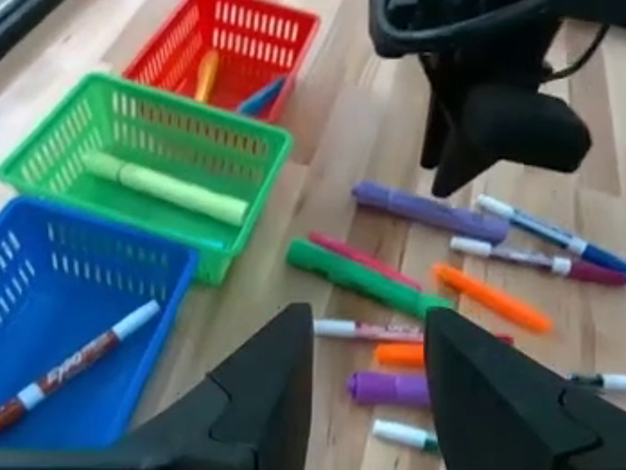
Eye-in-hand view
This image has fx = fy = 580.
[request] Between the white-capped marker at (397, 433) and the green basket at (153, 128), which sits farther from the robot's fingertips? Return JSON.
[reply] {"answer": "green basket"}
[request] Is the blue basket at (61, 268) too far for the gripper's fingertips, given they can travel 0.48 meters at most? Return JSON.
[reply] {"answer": false}
